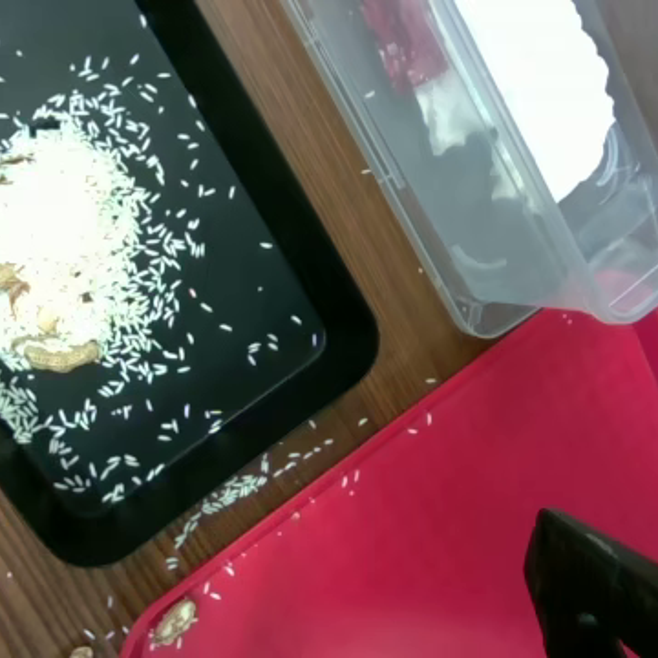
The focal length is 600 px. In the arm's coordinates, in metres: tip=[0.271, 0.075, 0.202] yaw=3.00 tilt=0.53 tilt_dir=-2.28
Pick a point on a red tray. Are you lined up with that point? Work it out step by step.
Red tray: at (375, 573)
Where the gripper would land: (113, 390)
Gap right in the image ≈ 0.152 m
Gap up in the image ≈ -0.111 m
Image right, in the arm's axes = (cos(yaw), sin(yaw)) = (cos(3.00), sin(3.00)) = (-0.990, 0.141)
Image up, in the arm's axes = (-sin(yaw), cos(yaw)) = (-0.141, -0.990)
Move = gap right × image right + gap up × image up = 0.152 × (-0.990, 0.141) + (-0.111) × (-0.141, -0.990) = (-0.135, 0.131) m
Goal = tip + move = (0.271, 0.075) + (-0.135, 0.131) = (0.136, 0.206) m
Distance to move = √((-0.135)² + 0.131²) = 0.188 m
Lined up (within 0.02 m)? 0.188 ≥ 0.02, so no
